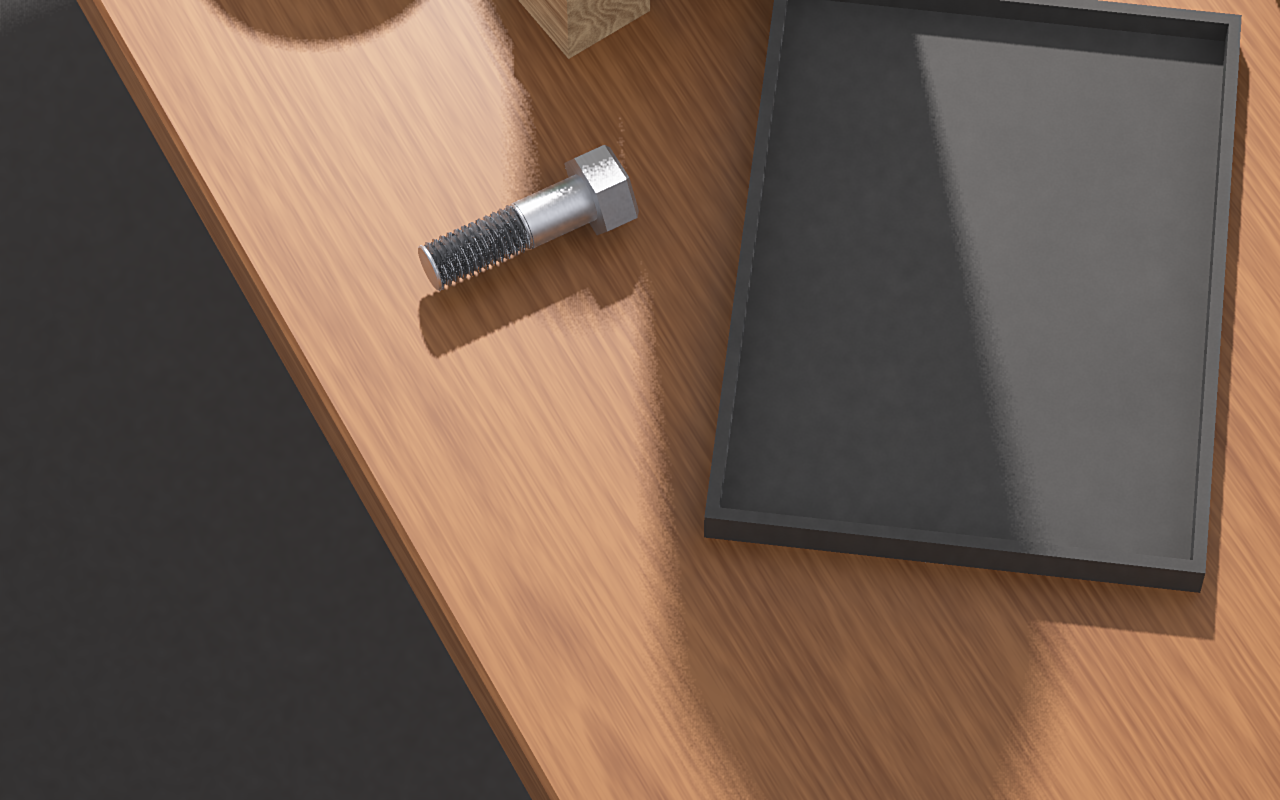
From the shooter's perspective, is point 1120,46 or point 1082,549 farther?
point 1120,46

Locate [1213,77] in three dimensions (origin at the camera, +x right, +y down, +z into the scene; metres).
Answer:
(0.184, -0.104, 1.298)

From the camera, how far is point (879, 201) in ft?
4.182

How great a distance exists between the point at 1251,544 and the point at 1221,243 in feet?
0.326

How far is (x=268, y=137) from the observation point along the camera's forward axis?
4.234 feet

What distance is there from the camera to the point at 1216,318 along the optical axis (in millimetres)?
1242

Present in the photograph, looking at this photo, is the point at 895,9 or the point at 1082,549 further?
the point at 895,9

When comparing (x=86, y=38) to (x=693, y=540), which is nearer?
(x=693, y=540)

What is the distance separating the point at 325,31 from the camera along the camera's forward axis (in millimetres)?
1311

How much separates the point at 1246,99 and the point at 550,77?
22.4cm

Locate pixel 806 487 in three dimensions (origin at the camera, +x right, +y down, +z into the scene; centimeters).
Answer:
(5.0, 2.6, 122.4)

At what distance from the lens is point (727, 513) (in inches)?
47.59

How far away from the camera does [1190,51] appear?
4.274 feet

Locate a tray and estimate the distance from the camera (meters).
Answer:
(983,287), 1.259 meters

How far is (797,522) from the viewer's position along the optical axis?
3.960ft

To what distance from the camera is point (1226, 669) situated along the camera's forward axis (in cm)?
119.7

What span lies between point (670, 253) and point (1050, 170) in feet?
0.406

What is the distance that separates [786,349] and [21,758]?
34.41 inches
